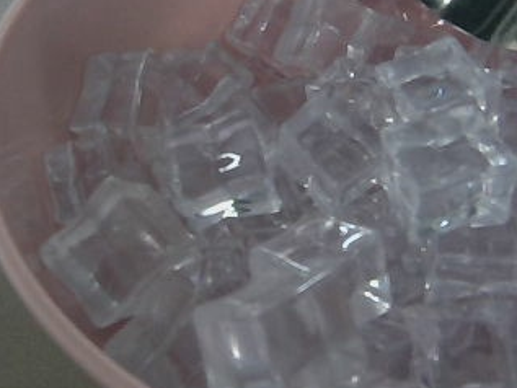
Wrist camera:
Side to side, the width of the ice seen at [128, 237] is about 0.029 m.
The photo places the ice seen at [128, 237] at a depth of 0.168 m.
